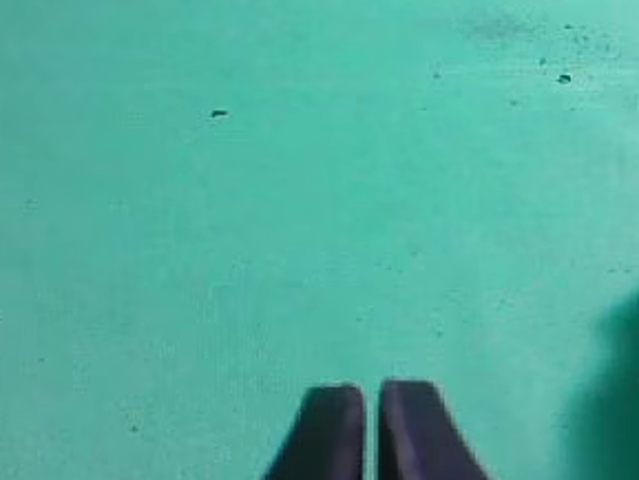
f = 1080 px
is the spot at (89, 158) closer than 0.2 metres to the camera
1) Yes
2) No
2)
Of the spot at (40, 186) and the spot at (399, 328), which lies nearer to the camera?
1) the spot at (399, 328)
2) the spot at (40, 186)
1)
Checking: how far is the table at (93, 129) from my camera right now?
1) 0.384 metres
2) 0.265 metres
1)
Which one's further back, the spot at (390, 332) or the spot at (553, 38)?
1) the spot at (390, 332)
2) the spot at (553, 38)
2)
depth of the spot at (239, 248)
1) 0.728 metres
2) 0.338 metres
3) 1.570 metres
2)
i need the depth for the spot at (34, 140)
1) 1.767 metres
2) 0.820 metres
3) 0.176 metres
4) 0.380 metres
4)
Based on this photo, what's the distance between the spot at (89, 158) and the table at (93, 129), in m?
0.016 metres
